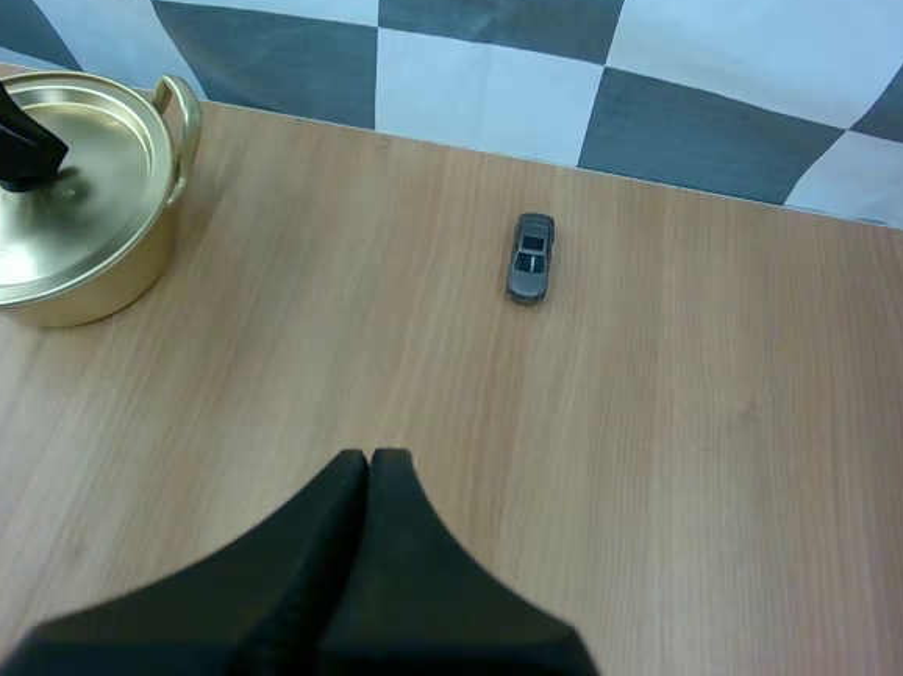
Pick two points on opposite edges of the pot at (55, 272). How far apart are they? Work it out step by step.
Real span ≈ 16.5 cm
Edges: (61, 326), (73, 72)
Span in the image = √((73 − 61)² + (326 − 72)²) = 254 px
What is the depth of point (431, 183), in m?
0.449
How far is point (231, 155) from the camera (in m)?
0.455
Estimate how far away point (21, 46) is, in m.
0.568
